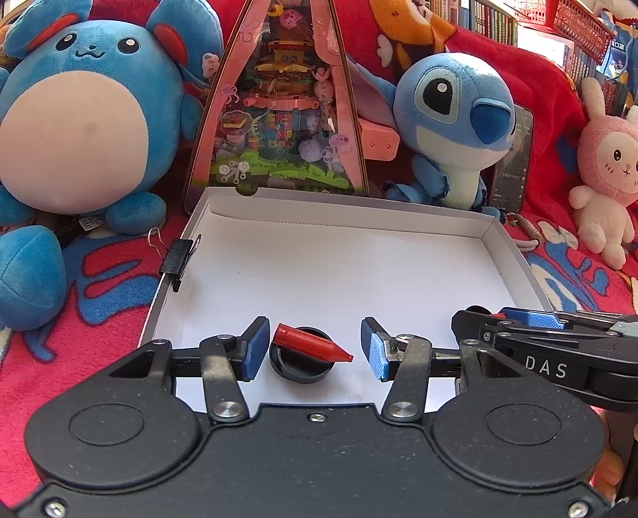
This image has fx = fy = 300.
Prompt: What's the distance to the point at (367, 189) from the camera position?
1: 26.7 centimetres
2: 52.3 centimetres
3: 102.2 centimetres
Response: 1

Prompt: What's the as-the-crow-flies distance from the point at (561, 140) to the point at (105, 107)?
1: 107.4 centimetres
2: 60.8 centimetres
Response: 2

Prompt: Which of the point at (498, 405) or the point at (324, 390) is the shorter distance from the camera?
1: the point at (324, 390)
2: the point at (498, 405)
Response: 2

Prompt: If I'm looking through this camera, how far away is the point at (442, 121)?
1: 35.9 centimetres
2: 23.1 centimetres
3: 86.6 centimetres
4: 55.7 centimetres
Response: 2

Prompt: For the point at (140, 251) and the point at (105, 107), how much farther from the camera is the first?
1: 14.8 centimetres
2: 6.9 centimetres
Response: 2

Prompt: What's the z-distance of the point at (561, 140) from the camera?
1: 23.2 centimetres
2: 35.1 centimetres
3: 10.1 centimetres
4: 15.3 centimetres
Response: 2

